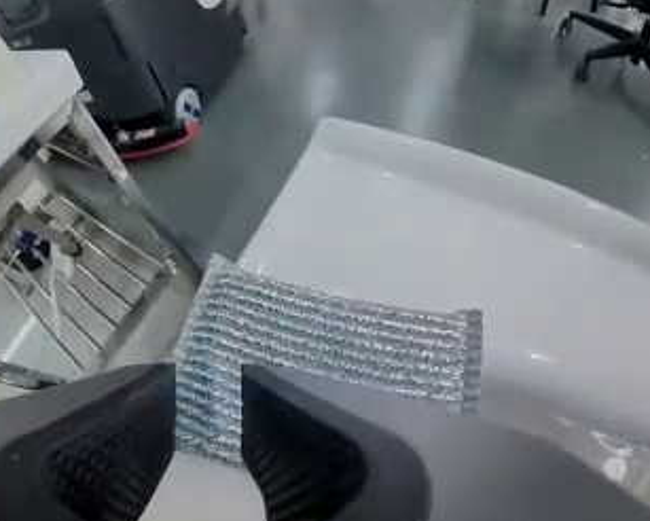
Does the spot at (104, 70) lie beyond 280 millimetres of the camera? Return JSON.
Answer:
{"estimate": true}
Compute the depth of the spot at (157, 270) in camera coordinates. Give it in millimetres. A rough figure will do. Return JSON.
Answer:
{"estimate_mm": 768}
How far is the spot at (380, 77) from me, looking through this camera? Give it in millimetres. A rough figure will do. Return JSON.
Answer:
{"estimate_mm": 1018}
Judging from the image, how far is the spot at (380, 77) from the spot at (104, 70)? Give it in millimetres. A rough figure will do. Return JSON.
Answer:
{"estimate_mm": 874}
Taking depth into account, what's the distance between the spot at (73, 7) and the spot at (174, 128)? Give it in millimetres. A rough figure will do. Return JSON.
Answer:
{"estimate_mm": 415}
